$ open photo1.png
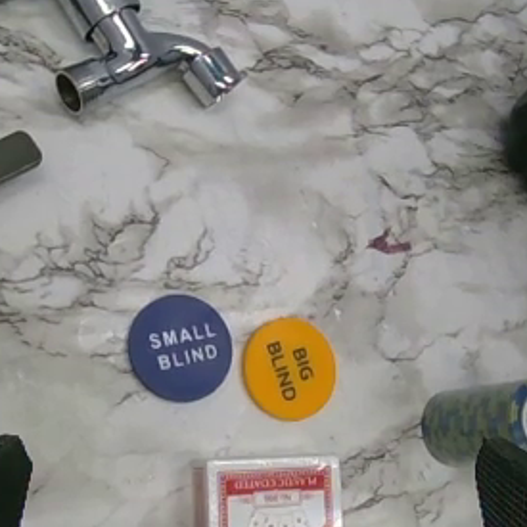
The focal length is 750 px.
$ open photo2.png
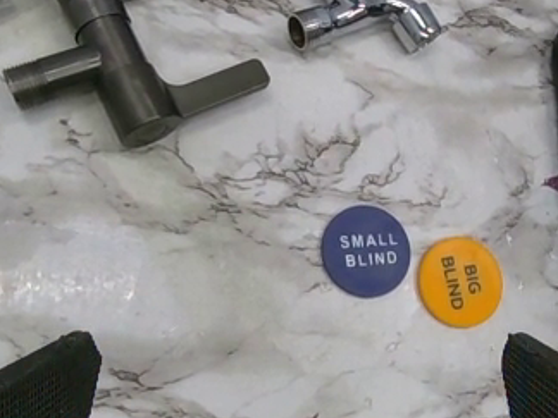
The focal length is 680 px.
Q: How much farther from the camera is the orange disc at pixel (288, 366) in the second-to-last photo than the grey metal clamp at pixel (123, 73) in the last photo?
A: 52 millimetres
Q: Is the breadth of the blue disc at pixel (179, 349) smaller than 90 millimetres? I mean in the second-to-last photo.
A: yes
